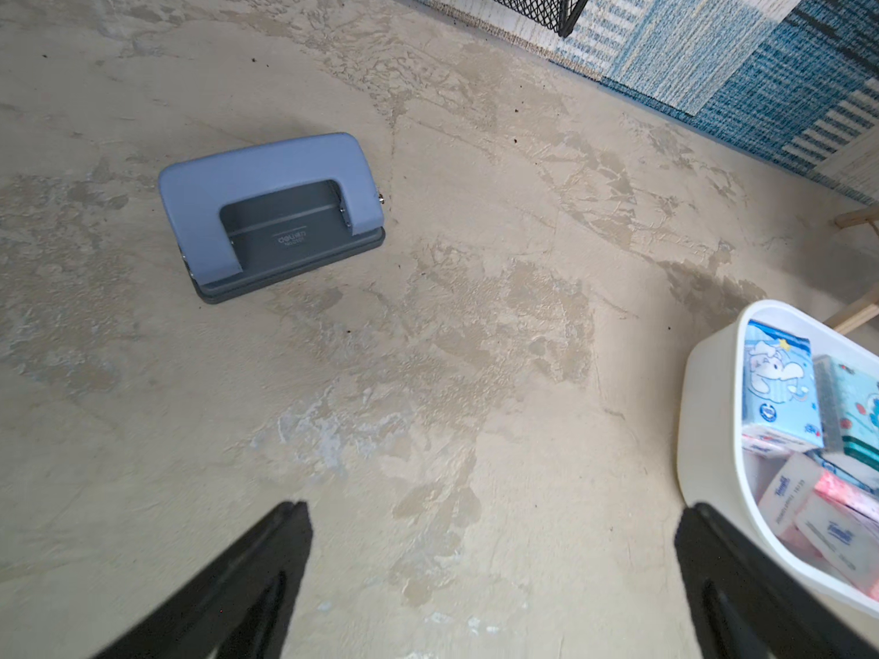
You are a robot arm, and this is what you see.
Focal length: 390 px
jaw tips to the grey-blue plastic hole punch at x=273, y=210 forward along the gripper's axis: 0.16 m
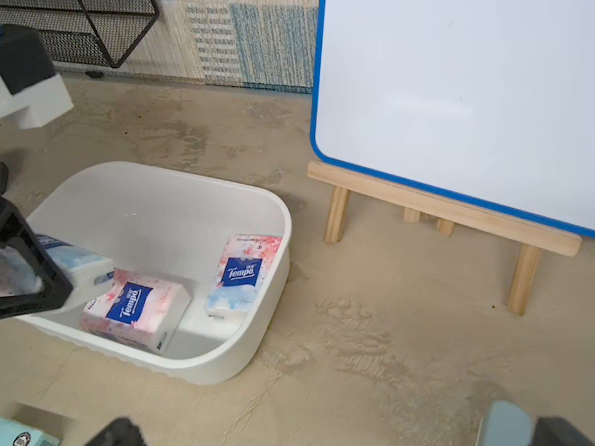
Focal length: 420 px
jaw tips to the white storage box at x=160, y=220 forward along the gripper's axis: 0.34 m
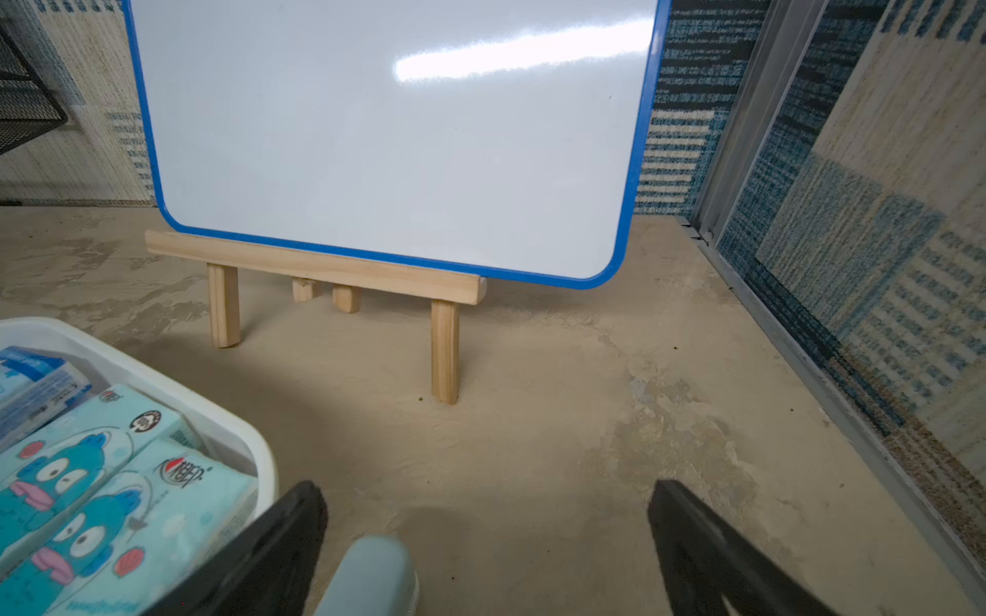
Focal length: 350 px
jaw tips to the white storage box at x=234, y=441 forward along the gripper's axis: 0.05 m
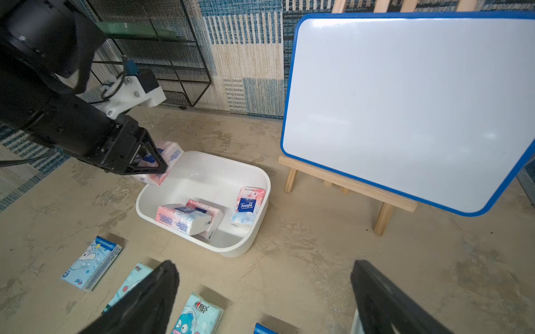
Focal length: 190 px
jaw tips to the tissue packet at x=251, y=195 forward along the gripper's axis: 0.25 m
